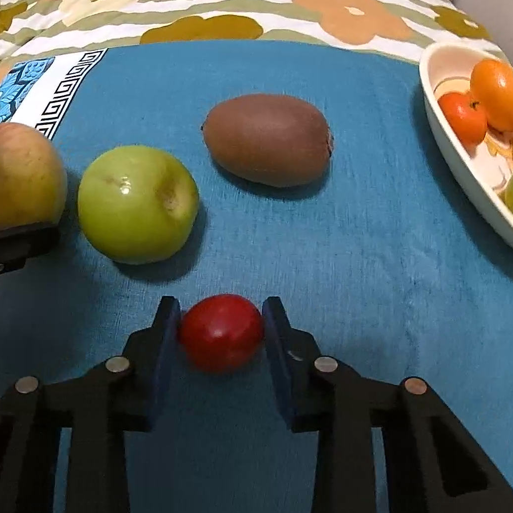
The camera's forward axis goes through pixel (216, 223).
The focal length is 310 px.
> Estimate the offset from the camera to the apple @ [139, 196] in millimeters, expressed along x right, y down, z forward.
(-30, -13, 111)
